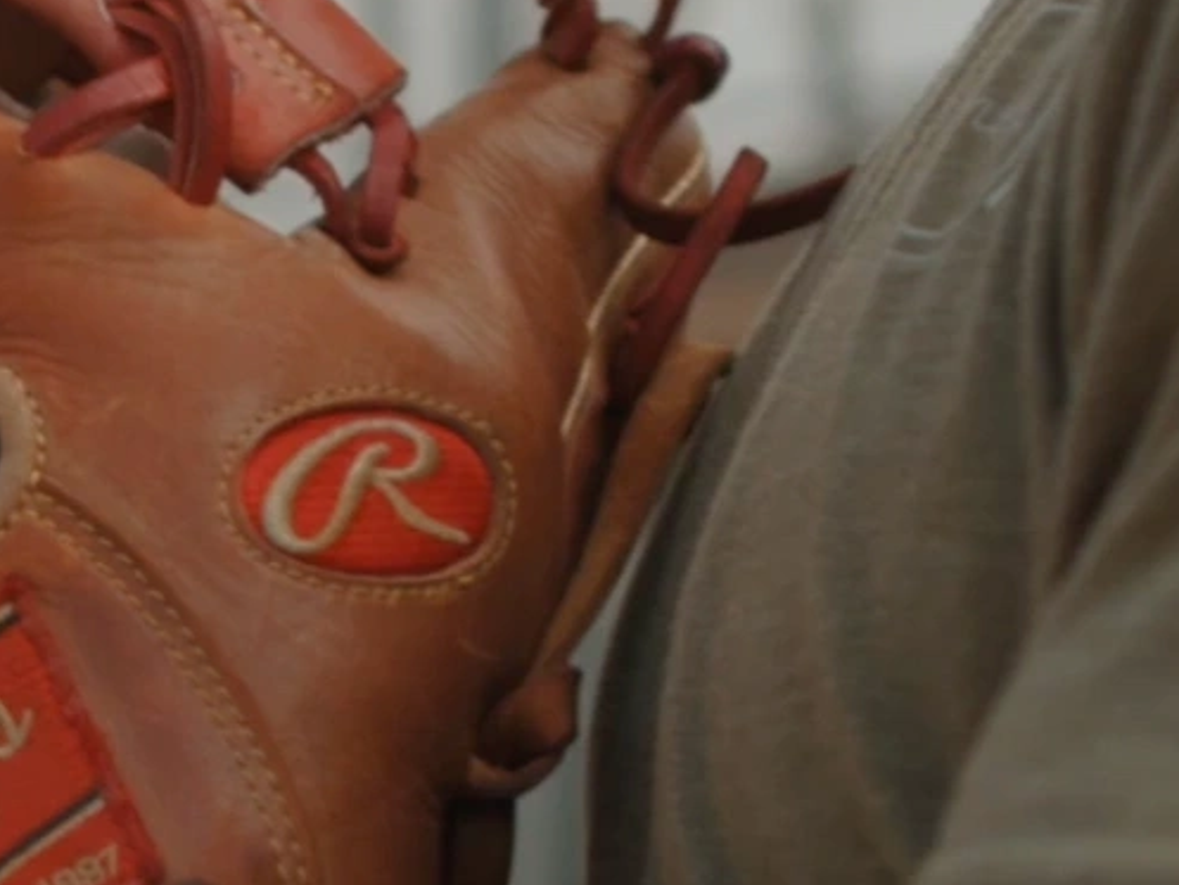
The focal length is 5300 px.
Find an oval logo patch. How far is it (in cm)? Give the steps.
Location: (368, 492)
Edge pixels: (240, 482), (494, 506)
Apparent size = √((494 - 240)² + (506 - 482)²) = 255 px
Real size ≈ 4.0 cm
Distance = focal length · real size / apparent size = 5300 · 4.0 / 255 = 83.1 cm
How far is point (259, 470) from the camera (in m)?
0.819
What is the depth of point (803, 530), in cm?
73.4
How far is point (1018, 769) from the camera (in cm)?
63.2
